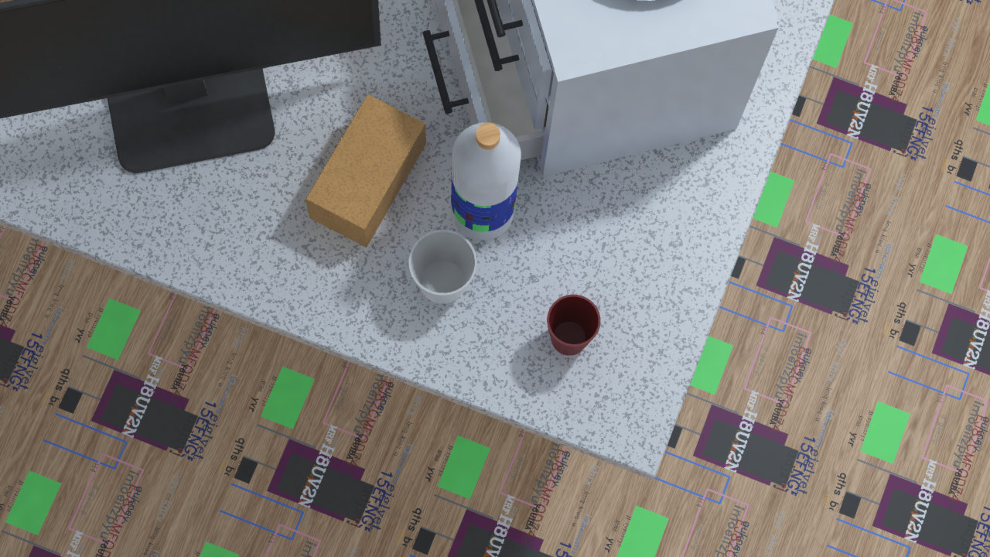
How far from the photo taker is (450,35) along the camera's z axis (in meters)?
2.842

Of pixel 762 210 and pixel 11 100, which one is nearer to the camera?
pixel 11 100

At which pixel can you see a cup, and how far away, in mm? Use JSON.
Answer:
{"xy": [442, 264], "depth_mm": 2826}

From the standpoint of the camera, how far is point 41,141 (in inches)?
112.68

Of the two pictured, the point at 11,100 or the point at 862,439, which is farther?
the point at 862,439

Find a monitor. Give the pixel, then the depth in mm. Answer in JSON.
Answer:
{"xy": [170, 66], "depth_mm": 2723}

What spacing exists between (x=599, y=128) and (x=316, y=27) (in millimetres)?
396

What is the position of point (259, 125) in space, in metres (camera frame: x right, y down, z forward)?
(-0.328, -0.213, 2.867)

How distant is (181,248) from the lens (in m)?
2.826

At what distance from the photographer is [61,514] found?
11.727ft

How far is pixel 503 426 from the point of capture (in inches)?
143.25

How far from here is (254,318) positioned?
2802mm

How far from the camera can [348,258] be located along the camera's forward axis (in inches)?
111.36

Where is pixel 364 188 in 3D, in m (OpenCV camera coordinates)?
(-0.175, -0.121, 2.767)

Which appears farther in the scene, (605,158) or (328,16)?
(605,158)

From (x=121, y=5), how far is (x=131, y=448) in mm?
1278

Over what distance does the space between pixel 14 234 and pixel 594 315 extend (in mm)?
1401

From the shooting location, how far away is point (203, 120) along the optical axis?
2867mm

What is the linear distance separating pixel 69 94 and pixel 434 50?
19.61 inches
